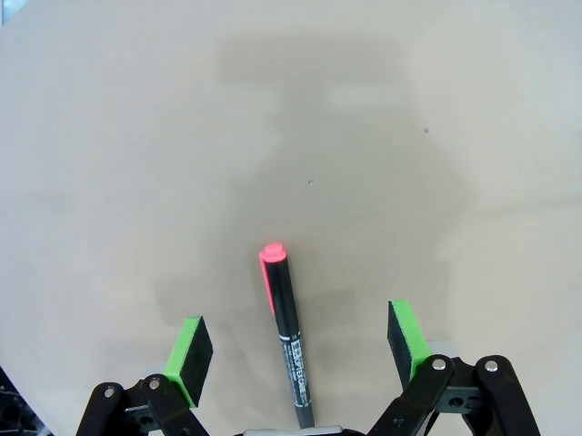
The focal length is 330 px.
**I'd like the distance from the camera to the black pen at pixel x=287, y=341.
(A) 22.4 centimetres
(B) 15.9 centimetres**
B

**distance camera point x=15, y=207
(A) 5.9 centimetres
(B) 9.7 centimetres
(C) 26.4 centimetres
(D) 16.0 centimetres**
D

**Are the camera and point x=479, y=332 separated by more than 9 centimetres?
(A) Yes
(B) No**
A

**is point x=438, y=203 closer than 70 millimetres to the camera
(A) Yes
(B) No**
B

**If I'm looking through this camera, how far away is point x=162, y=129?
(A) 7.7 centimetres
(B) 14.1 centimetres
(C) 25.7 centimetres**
B

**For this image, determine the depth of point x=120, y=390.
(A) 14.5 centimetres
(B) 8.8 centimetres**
B

